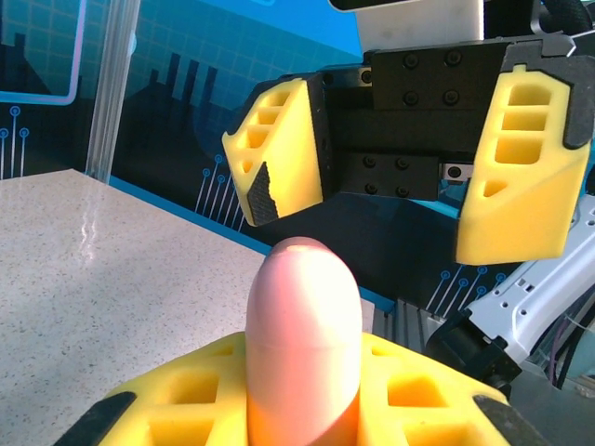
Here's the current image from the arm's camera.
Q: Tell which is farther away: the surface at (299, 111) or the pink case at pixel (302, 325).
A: the surface at (299, 111)
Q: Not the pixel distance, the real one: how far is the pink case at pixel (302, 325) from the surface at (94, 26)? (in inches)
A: 33.4 inches
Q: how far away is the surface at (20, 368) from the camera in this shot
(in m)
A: 0.339 metres
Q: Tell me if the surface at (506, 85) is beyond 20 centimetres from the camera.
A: no
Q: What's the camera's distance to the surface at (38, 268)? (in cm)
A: 47.0 centimetres
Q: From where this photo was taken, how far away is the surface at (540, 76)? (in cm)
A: 10.8 centimetres
